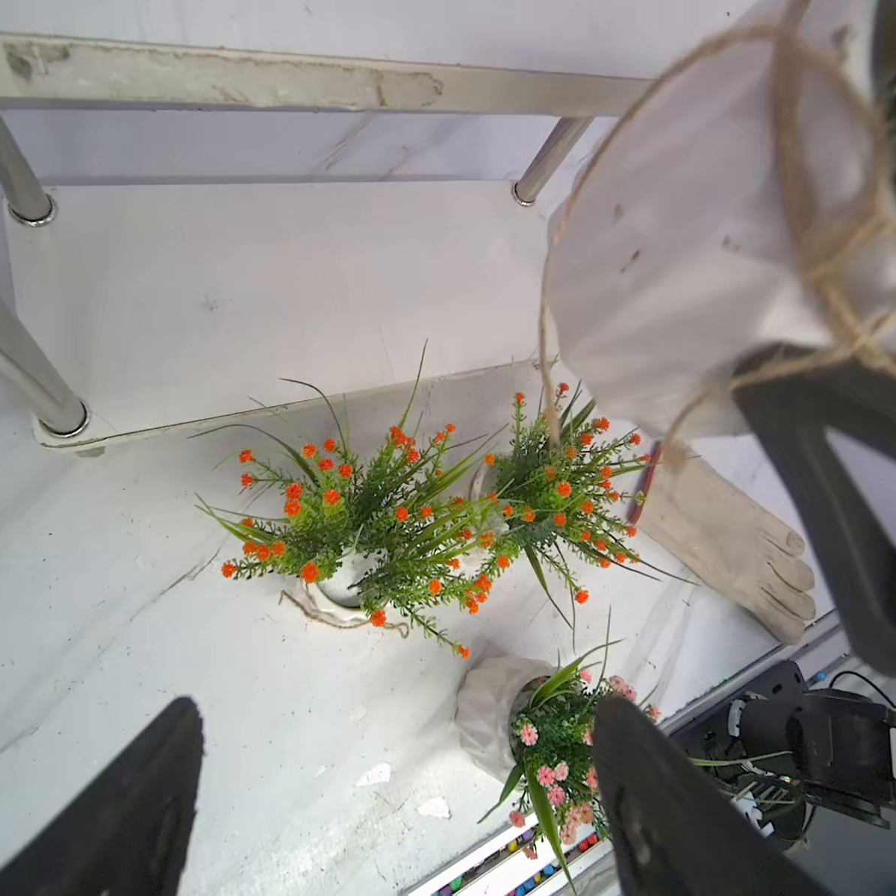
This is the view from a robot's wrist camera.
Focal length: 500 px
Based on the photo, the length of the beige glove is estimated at 10 in.
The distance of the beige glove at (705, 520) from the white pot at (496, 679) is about 13 in.
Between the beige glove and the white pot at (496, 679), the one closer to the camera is the white pot.
